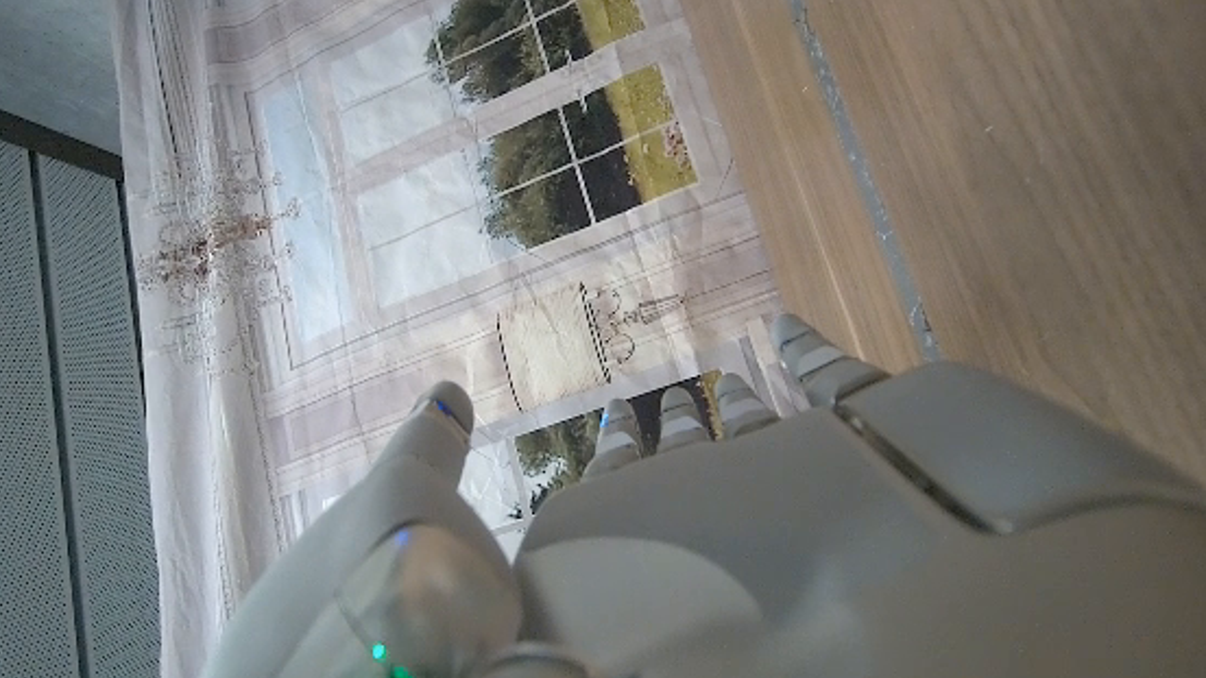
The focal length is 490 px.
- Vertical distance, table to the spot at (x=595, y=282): 7.3 in.
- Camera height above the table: 5.1 in.
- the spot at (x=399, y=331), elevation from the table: 17.0 in.
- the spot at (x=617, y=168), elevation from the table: 4.9 in.
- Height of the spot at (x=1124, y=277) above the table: 0.0 in.
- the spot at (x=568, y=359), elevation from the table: 9.3 in.
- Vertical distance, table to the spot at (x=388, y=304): 17.4 in.
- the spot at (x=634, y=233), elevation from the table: 5.0 in.
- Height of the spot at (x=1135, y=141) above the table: 0.0 in.
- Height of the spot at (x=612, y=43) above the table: 3.5 in.
